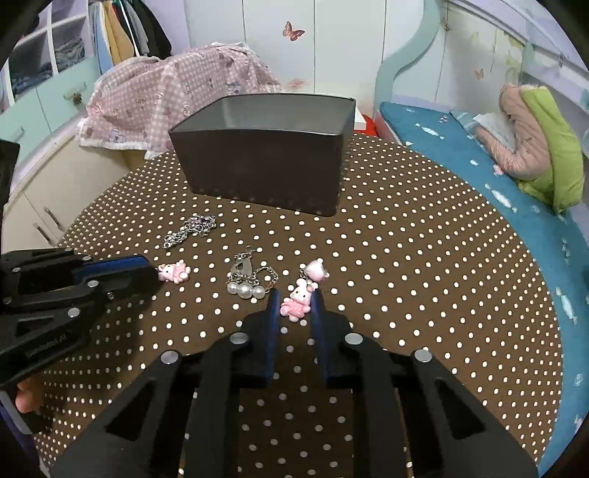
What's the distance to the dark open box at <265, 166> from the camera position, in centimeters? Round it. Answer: The depth is 15 centimeters.
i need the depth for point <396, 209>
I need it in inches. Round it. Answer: I'd say 7 inches.
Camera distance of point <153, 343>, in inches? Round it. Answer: Around 4 inches.
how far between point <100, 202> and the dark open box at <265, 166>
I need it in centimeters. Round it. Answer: It's about 24 centimeters.
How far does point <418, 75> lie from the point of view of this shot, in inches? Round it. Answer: It's 38 inches away.
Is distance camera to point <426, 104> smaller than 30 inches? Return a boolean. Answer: False
